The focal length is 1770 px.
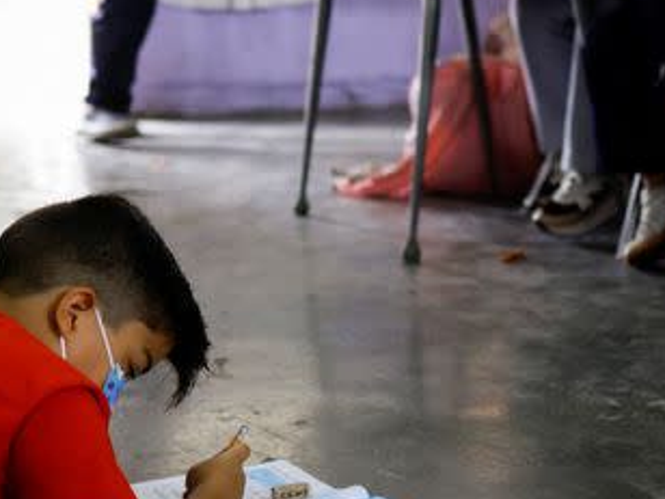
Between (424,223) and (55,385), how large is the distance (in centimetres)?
221

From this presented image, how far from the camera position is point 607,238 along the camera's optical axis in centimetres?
344

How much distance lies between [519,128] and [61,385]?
8.63 ft

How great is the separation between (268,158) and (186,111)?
123cm

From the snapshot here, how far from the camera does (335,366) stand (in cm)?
244

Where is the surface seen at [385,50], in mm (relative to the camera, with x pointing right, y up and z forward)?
(180, 680, 6042)

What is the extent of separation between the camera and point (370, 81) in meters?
6.05

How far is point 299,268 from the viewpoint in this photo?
312 cm

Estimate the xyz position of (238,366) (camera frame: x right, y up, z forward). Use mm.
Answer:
(-126, -158, 2446)

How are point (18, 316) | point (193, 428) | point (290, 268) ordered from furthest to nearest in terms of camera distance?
point (290, 268), point (193, 428), point (18, 316)

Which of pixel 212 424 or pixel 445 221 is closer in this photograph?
pixel 212 424

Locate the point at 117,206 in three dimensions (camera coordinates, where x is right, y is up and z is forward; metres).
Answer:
(-0.19, 0.04, 1.56)

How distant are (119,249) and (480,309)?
4.38 feet

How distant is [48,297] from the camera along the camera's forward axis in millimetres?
1528

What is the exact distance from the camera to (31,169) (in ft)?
14.2

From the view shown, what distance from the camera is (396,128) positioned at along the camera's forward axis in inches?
209

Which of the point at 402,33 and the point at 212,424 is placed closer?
the point at 212,424

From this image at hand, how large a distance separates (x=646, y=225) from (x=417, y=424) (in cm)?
106

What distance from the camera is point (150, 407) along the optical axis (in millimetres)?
2241

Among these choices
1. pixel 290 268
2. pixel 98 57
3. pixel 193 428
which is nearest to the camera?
pixel 193 428

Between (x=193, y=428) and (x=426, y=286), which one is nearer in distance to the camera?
(x=193, y=428)

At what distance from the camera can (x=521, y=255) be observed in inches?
128

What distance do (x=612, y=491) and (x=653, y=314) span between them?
906mm
